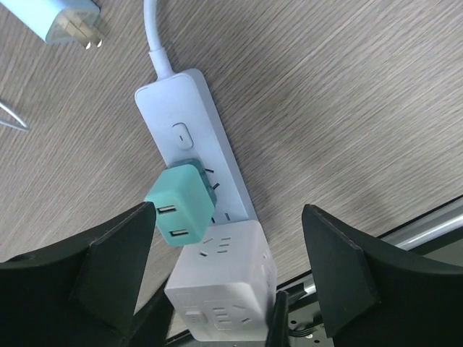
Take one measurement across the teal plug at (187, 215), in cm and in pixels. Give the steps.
True size ≈ 5.0 cm
Endpoints: (167, 169), (199, 241)
Apparent size = √((199 − 167)² + (241 − 169)²) = 79 px
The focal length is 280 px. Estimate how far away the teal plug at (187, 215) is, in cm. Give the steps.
Distance = focal length × true size / apparent size = 280 × 5.0 / 79 = 17.7 cm
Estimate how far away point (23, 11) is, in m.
0.15
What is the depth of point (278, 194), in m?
0.23
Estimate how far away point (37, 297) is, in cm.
6.0
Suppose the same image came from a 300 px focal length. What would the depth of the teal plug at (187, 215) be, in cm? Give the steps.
Distance = focal length × true size / apparent size = 300 × 5.0 / 79 = 19.0 cm
